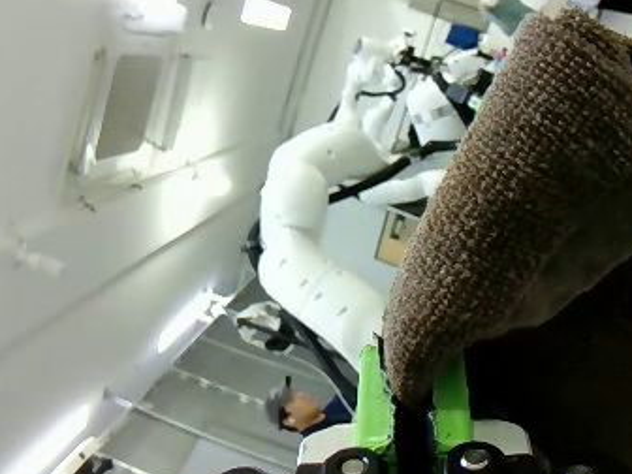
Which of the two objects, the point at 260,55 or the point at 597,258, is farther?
the point at 260,55

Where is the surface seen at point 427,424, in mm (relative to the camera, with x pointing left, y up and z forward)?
(-21, -37, 130)

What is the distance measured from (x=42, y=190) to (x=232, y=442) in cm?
221.2

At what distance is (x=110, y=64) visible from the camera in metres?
2.890

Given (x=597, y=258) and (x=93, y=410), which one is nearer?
(x=597, y=258)

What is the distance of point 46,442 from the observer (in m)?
3.349

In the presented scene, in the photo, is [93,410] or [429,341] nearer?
[429,341]

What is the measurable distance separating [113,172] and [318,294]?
2.505 metres

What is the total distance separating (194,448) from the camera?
4.087 metres

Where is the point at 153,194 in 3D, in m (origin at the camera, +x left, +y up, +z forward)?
(0.921, 0.228, 3.820)

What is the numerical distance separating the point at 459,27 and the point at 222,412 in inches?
147.24

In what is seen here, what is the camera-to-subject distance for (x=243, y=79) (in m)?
4.568

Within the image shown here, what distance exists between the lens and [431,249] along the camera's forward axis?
0.426ft

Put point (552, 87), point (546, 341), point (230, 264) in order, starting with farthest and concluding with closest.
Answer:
point (230, 264), point (546, 341), point (552, 87)

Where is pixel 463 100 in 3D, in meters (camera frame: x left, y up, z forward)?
(-0.254, 0.235, 1.158)

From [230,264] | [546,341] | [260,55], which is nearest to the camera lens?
[546,341]

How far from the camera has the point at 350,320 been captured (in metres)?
0.994

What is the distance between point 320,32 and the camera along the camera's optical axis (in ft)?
19.396

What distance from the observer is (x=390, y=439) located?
125 millimetres

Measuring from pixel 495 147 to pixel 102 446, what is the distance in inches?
164.37

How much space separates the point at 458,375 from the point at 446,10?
6.028m

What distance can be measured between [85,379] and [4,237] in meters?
1.314

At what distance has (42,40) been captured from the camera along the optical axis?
239.4 centimetres
